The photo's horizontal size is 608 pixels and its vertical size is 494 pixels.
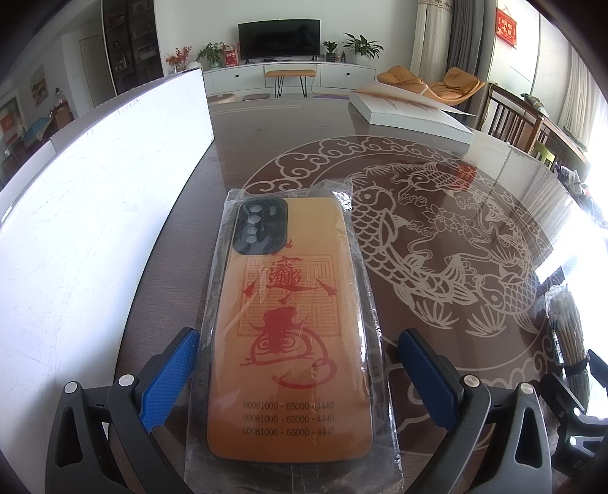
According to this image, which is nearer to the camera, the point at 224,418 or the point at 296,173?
the point at 224,418

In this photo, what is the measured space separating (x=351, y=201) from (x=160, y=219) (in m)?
0.155

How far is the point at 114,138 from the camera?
0.308ft

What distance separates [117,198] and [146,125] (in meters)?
0.060

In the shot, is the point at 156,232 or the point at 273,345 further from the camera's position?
the point at 156,232

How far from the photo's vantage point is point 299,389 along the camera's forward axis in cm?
8.4

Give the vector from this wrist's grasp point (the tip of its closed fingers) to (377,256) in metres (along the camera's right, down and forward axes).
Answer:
(0.053, -0.039, 0.018)

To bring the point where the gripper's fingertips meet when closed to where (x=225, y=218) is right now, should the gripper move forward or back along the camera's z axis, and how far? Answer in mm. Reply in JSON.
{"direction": "forward", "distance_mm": 35}

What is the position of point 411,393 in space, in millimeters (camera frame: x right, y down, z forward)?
(59, 67, 97)

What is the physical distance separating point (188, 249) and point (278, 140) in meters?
0.174

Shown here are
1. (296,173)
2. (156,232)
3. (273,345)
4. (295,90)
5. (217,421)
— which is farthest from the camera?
(295,90)

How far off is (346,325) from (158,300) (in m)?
0.114

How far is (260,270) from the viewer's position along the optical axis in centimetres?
12.2

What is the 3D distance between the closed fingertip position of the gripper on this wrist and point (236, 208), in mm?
90

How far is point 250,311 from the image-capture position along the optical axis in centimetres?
10.9

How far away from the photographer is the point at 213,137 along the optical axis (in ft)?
0.819

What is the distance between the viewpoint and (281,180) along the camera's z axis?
198 millimetres

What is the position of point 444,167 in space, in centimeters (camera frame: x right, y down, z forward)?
(18.0, -11.8, 22.9)

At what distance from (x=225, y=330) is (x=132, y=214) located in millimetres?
106

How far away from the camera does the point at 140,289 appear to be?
0.133 m

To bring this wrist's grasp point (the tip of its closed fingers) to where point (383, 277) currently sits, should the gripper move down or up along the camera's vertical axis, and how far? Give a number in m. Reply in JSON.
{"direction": "up", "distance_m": 0.026}

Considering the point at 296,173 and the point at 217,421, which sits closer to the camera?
the point at 217,421

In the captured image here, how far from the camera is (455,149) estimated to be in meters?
0.270

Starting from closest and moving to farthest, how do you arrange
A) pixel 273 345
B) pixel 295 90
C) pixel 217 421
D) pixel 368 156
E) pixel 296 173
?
pixel 217 421 → pixel 273 345 → pixel 296 173 → pixel 368 156 → pixel 295 90

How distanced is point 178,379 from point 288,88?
275.4 centimetres

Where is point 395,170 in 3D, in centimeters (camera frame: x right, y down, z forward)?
(10.1, -9.7, 21.4)

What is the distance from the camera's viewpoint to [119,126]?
9.4cm
